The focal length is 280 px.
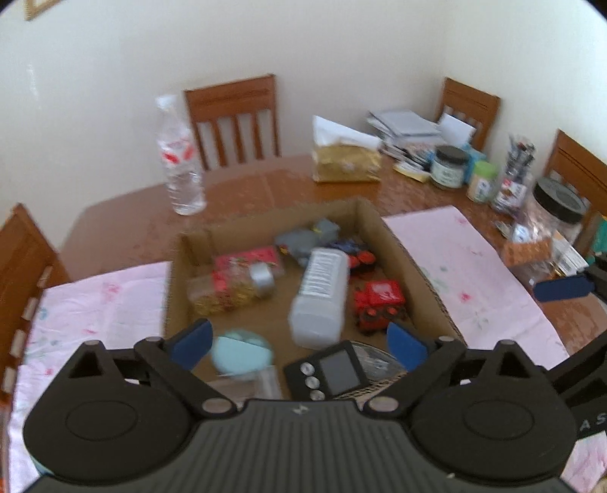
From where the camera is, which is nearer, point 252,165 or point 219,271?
point 219,271

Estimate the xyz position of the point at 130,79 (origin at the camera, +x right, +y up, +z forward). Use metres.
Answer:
(-0.719, 0.706, 0.868)

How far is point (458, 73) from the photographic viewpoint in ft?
3.565

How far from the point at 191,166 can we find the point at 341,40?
103.8 centimetres

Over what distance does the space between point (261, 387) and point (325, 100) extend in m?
1.278

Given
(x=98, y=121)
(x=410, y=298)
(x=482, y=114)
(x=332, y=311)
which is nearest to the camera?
(x=332, y=311)

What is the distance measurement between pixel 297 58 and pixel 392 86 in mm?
503

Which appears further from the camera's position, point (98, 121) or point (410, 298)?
point (98, 121)

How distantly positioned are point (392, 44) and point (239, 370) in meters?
1.453

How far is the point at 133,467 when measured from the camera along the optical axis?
33 mm

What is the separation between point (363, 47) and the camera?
105.6cm

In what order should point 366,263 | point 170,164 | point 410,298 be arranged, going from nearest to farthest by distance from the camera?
point 410,298 < point 366,263 < point 170,164

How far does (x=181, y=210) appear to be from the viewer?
0.485m

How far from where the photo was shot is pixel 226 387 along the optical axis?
0.199 meters

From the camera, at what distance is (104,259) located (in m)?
0.412

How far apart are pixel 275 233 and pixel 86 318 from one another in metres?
0.304

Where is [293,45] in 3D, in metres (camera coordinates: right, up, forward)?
(-0.042, 0.865, 0.992)

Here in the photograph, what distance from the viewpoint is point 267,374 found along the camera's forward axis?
204 millimetres

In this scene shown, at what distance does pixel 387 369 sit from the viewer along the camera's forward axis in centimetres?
23.7

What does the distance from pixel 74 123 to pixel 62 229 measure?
607mm

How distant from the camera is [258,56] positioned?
0.988 meters

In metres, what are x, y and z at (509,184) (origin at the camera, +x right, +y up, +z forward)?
(0.381, 0.117, 0.413)

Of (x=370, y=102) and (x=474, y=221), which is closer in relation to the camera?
(x=474, y=221)
